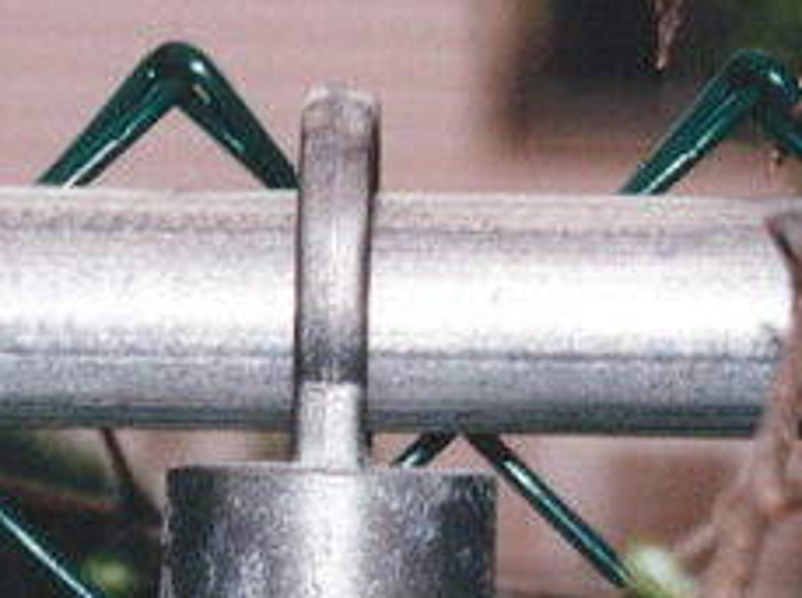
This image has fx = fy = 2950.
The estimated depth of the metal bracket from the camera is 15.0 inches.
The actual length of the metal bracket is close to 2.0 inches.
